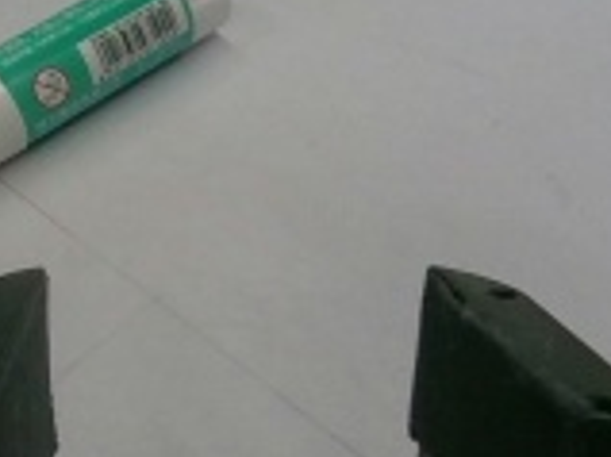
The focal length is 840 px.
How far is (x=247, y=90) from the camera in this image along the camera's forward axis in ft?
0.752

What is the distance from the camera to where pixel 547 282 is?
189 mm

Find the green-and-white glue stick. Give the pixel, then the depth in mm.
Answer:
[67, 59], 203 mm

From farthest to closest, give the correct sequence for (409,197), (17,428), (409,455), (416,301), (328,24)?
(328,24), (409,197), (416,301), (409,455), (17,428)

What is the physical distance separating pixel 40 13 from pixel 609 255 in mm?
174

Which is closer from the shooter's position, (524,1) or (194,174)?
(194,174)

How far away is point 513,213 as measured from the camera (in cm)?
20.2

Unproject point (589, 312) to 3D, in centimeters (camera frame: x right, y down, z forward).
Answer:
(5.7, 1.8, 18.4)

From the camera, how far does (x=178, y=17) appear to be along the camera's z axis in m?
0.222

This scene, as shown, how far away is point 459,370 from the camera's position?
94mm

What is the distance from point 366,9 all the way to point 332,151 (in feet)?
0.196

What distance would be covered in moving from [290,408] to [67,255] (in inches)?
2.54

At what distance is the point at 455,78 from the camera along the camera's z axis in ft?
0.765

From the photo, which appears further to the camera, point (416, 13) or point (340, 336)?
point (416, 13)

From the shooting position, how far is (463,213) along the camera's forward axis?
0.661 ft

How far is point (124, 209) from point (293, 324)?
5.2 cm

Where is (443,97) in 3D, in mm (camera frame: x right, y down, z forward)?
(34, -33, 228)

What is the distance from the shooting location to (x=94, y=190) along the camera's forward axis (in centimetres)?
20.3
